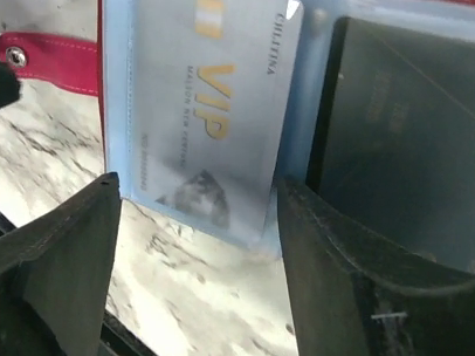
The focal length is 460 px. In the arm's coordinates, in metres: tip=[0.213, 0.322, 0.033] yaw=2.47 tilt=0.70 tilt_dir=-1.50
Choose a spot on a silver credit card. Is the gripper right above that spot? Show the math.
Silver credit card: at (215, 42)
Where the gripper would land: (212, 173)
Offset right in the image ≈ 0.004 m
Offset up in the image ≈ 0.045 m
Image right, in the arm's axes = (cos(yaw), sin(yaw)) = (cos(2.47), sin(2.47)) = (-0.783, 0.622)
Image up, in the arm's axes = (-sin(yaw), cos(yaw)) = (-0.622, -0.783)
Move = offset right * image right + offset up * image up = 0.004 * (-0.783, 0.622) + 0.045 * (-0.622, -0.783) = (-0.031, -0.033) m
Target = tip + move = (0.213, 0.322) + (-0.031, -0.033) = (0.182, 0.289) m
Length of the move = sqrt((-0.031)^2 + (-0.033)^2) = 0.045 m
Lined up (within 0.02 m)? 0.045 >= 0.02, so no
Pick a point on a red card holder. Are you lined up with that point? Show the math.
Red card holder: at (64, 62)
Where the gripper would land: (212, 173)
Offset right in the image ≈ -0.072 m
Offset up in the image ≈ 0.030 m
Image right, in the arm's axes = (cos(yaw), sin(yaw)) = (cos(2.47), sin(2.47)) = (-0.783, 0.622)
Image up, in the arm's axes = (-sin(yaw), cos(yaw)) = (-0.622, -0.783)
Move = offset right * image right + offset up * image up = -0.072 * (-0.783, 0.622) + 0.030 * (-0.622, -0.783) = (0.038, -0.068) m
Target = tip + move = (0.213, 0.322) + (0.038, -0.068) = (0.251, 0.254) m
Length of the move = sqrt(0.038^2 + (-0.068)^2) = 0.078 m
Lined up (within 0.02 m)? 0.078 >= 0.02, so no
